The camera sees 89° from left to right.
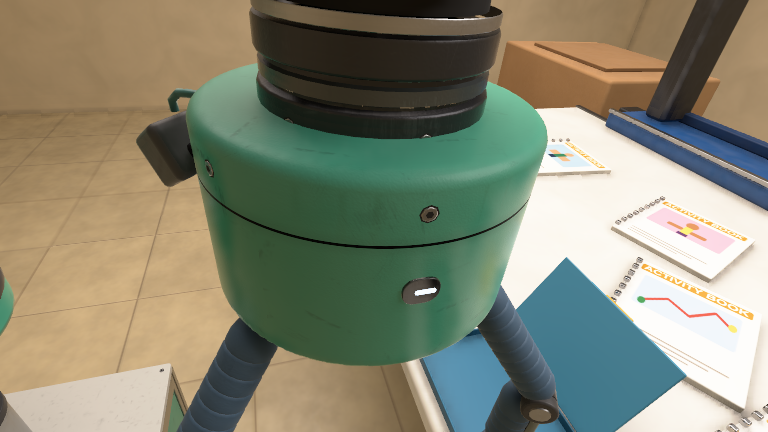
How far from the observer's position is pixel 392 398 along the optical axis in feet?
4.450

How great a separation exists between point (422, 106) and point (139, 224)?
7.705 ft

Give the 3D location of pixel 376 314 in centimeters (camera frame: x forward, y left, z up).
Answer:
(9.4, 0.2, -2.3)

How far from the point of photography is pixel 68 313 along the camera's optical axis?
1.556 metres

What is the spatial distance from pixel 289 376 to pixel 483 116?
1.468 metres

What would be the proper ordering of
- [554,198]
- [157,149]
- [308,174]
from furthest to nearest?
[554,198] → [157,149] → [308,174]

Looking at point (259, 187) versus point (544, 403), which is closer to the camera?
point (259, 187)

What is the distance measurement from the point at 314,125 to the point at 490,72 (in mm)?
4377

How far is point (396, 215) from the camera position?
7.8cm

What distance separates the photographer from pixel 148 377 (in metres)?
1.018

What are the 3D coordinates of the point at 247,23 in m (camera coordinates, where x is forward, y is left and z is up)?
(3.196, 1.108, 1.563)

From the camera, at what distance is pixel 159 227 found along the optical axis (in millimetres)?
2044

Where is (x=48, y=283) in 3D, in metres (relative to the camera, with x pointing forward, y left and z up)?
(1.677, 1.429, -0.288)

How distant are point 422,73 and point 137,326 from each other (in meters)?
1.798

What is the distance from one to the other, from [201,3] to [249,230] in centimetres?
364.2

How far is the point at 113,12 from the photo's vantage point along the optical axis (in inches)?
114.63

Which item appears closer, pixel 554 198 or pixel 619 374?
pixel 619 374

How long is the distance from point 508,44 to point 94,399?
102.37 inches

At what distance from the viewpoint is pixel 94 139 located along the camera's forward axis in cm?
282.3

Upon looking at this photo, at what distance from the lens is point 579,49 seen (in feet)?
7.462

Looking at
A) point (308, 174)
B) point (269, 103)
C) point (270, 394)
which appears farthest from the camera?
point (270, 394)

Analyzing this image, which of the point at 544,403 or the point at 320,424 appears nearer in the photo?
the point at 544,403

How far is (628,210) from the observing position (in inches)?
41.74
